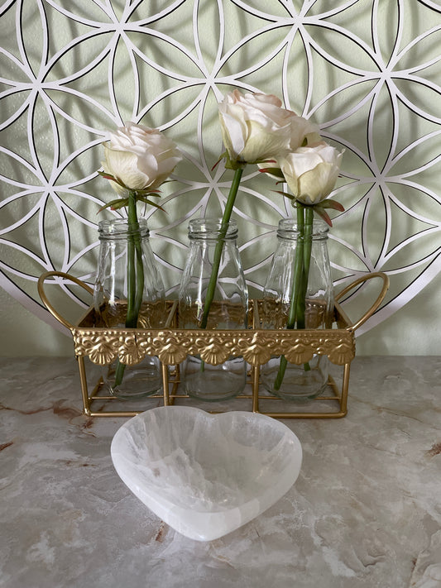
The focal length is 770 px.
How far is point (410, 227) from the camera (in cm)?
66.8
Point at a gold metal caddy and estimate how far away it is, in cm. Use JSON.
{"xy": [214, 353], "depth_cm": 57.7}
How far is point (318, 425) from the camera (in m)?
0.596
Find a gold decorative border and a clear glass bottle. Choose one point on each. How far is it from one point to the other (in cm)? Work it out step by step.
Gold decorative border: at (213, 345), depth ≈ 57.5 cm
Clear glass bottle: at (220, 308), depth ≈ 59.4 cm
Difference across the image ≈ 2.8 cm
Depth difference = 59.4 - 57.5 = 1.9 cm
Straight-line distance = √(difference across the image² + depth difference²) = √(2.8² + 1.9²) = 3.4 cm
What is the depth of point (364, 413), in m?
0.613
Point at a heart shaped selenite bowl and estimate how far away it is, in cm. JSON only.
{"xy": [205, 466], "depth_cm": 52.3}
